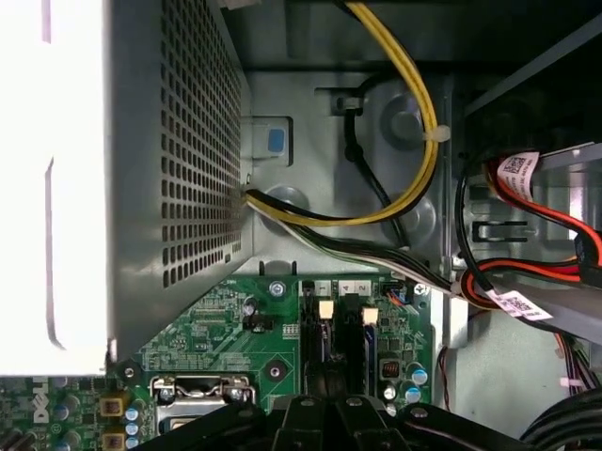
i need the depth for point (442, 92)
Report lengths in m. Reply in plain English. In this image, the depth of point (442, 92) is roughly 0.197 metres.
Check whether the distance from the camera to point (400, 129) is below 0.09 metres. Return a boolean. false
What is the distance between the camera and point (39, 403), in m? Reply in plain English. The estimated depth of point (39, 403) from the camera is 0.191 metres.
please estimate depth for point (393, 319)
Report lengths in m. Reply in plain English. From the lens, point (393, 319) is about 0.192 metres away.
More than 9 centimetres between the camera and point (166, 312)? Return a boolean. false
